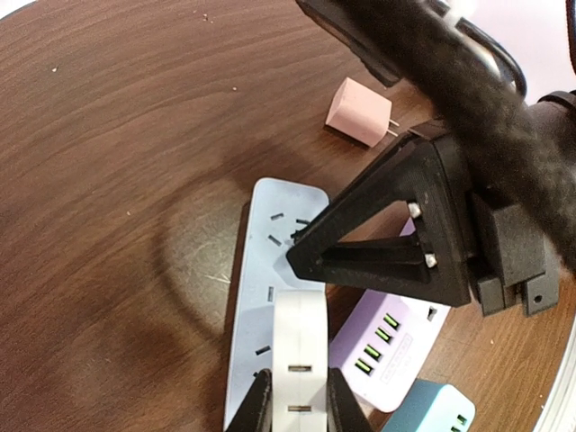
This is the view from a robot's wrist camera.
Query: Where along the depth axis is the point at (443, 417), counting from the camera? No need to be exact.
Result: Depth: 16 cm.
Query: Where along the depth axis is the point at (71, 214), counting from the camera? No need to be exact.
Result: Depth: 15 cm.
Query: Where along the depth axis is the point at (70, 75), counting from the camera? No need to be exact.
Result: Depth: 17 cm.
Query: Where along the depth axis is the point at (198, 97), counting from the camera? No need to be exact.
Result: Depth: 20 cm.
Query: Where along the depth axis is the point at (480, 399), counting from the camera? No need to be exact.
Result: Depth: 20 cm.
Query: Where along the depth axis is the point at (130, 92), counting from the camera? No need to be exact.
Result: Depth: 19 cm.
